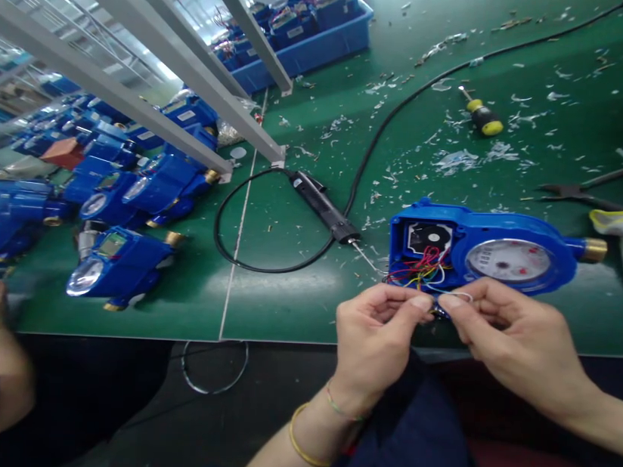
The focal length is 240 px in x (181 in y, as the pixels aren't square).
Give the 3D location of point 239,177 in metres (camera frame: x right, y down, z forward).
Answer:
(-0.154, -0.162, 0.513)

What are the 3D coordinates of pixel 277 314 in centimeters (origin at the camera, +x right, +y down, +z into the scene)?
(-4.6, 15.1, 34.5)

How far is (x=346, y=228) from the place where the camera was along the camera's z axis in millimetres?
326

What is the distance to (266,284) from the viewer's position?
37.6 centimetres

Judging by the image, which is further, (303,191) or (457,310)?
(303,191)

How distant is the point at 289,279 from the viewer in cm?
36.5

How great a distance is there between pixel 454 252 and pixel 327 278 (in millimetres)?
179

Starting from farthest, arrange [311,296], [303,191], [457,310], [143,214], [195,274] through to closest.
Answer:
[143,214] > [195,274] > [303,191] > [311,296] > [457,310]

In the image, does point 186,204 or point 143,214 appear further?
point 143,214

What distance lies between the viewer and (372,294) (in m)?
0.213

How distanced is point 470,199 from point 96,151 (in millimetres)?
848

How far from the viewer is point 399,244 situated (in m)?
0.250

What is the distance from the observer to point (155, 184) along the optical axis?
1.451 feet

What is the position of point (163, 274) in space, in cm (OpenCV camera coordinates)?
(-27.9, 10.3, 47.7)

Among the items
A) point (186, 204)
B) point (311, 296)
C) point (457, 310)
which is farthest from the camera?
point (186, 204)

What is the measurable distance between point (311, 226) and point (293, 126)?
0.331 metres

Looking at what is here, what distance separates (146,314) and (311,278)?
31.6 centimetres

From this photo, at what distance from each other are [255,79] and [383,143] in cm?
48.0

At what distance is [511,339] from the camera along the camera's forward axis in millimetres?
156

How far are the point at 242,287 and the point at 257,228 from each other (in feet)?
0.430

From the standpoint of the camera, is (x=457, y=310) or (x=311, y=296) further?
(x=311, y=296)

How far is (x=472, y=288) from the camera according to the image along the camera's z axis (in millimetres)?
190

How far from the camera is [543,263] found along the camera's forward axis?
0.184 meters
